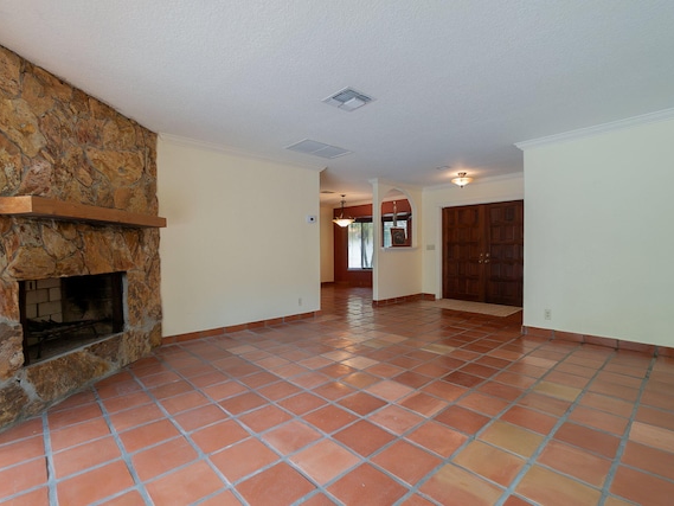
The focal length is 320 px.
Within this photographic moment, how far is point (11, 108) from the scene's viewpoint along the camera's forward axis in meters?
2.28

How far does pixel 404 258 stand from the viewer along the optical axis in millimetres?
6975

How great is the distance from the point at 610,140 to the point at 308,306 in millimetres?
4567

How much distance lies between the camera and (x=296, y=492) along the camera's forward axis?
1534 mm

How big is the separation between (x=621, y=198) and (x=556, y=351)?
6.08 feet

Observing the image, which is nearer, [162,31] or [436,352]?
[162,31]

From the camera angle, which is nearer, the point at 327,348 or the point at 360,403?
the point at 360,403

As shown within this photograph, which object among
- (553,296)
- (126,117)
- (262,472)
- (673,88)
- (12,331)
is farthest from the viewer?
(553,296)

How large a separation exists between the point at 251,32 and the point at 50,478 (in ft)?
8.84

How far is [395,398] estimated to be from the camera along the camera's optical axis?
2.44 metres

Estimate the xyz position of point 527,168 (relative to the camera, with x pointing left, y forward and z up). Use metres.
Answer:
(-2.53, 4.17, 1.12)

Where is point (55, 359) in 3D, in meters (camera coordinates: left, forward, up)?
(2.14, 2.50, -0.81)

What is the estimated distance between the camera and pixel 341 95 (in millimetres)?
2786

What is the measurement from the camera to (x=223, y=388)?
271 cm

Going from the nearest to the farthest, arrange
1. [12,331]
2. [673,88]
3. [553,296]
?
[12,331], [673,88], [553,296]

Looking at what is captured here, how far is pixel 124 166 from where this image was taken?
3330 millimetres

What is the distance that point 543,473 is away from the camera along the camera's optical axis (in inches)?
63.9

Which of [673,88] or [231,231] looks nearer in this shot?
[673,88]

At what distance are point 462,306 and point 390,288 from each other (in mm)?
1450

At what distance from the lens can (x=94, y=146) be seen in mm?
2992

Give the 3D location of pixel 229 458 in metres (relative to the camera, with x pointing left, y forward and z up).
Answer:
(0.60, 1.81, -1.14)

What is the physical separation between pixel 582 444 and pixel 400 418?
41.5 inches

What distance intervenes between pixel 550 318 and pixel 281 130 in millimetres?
4047
